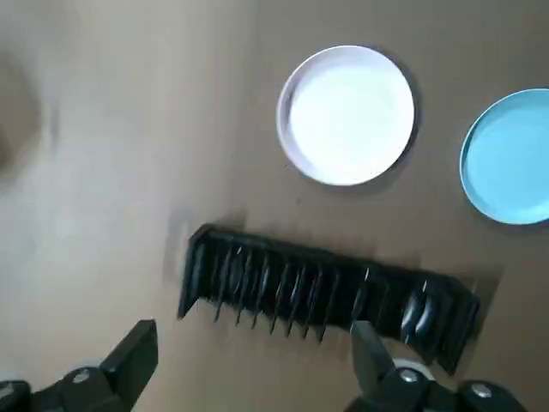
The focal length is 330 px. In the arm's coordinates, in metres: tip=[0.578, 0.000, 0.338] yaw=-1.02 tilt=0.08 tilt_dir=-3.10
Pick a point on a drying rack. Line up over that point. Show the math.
Drying rack: pixel (326, 287)
Going straight down, the gripper lands at: (279, 202)
Error right in the image ≈ 0.069 m
Error up in the image ≈ -0.120 m
Image right, in the arm's axes = (cos(yaw), sin(yaw)) = (cos(-1.02), sin(-1.02)) = (0.523, -0.852)
Image up, in the arm's axes = (-sin(yaw), cos(yaw)) = (0.852, 0.523)
Move = error right · image right + error up · image up = 0.069 · (0.523, -0.852) + (-0.120) · (0.852, 0.523) = (-0.066, -0.122) m
New position = tip + move = (0.578, 0.000) + (-0.066, -0.122) = (0.512, -0.122) m
Distance to move = √((-0.066)² + (-0.122)²) = 0.139 m
Lined up already (within 0.02 m)? 0.139 ≥ 0.02, so no
